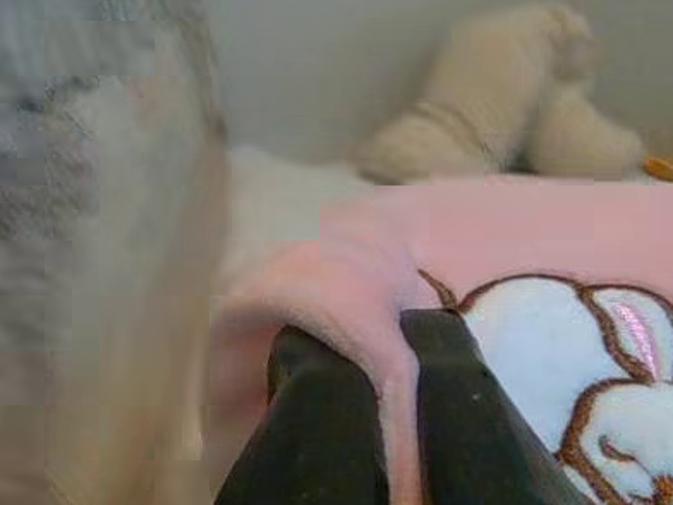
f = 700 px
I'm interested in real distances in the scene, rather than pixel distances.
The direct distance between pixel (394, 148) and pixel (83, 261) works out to 75cm.
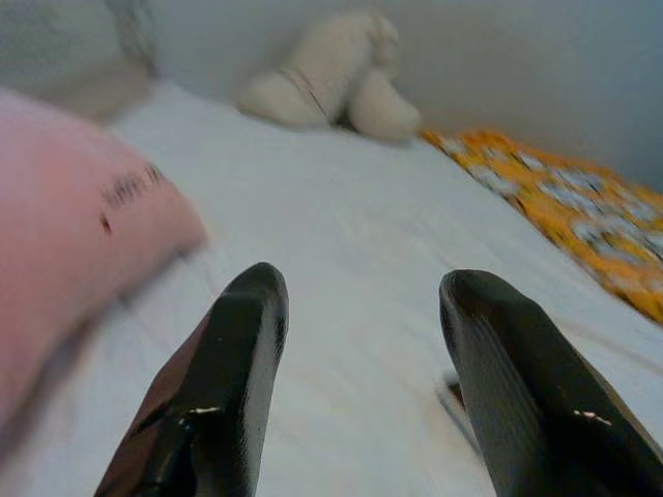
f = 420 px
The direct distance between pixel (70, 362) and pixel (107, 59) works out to 81cm.
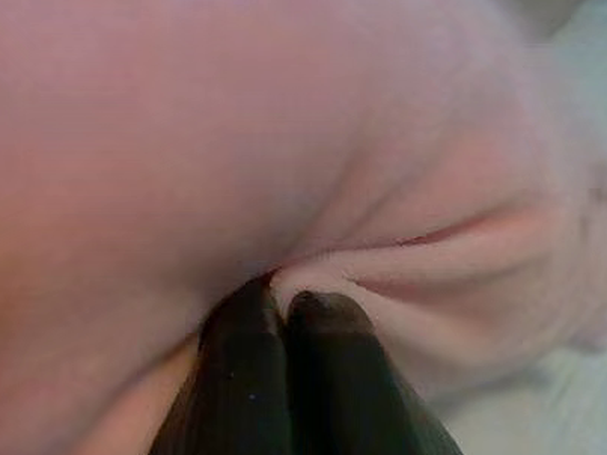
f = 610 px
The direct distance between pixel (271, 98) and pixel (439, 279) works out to 5cm.
